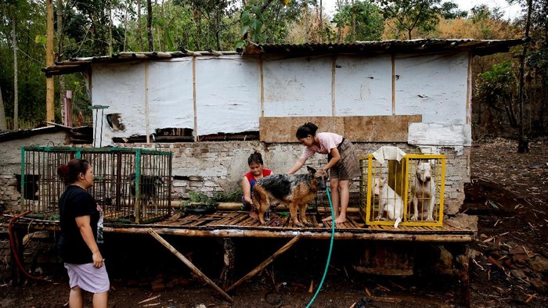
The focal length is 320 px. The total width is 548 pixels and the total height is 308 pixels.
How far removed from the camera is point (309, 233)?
428 centimetres

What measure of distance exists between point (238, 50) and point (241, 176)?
102 inches

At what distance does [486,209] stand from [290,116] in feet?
16.7

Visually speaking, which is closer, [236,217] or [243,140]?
[236,217]

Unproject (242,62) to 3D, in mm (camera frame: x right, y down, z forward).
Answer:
(-672, -1949, 6762)

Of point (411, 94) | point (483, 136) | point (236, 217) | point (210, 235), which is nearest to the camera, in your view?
point (210, 235)

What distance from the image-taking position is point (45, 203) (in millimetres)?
5137

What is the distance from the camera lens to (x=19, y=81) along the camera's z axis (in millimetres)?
21266

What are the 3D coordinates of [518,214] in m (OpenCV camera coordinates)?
(5.58, 1.38, 7.28)

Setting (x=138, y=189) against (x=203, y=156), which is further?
(x=203, y=156)

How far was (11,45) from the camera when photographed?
2173 cm

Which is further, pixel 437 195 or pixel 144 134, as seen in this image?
pixel 144 134

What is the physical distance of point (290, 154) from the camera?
6734 mm

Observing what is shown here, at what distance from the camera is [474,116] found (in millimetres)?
19812

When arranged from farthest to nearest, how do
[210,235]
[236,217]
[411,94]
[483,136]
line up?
[483,136]
[411,94]
[236,217]
[210,235]

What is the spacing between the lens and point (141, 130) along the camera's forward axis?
7027 mm

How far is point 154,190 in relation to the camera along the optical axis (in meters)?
4.92

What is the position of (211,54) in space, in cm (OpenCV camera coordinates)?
(-132, -212, 677)

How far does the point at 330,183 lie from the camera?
5035 mm

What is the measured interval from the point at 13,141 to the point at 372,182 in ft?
26.3

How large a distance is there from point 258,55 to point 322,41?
31.9 ft

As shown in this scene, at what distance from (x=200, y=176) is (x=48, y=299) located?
10.7ft

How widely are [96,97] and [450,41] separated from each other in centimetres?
729
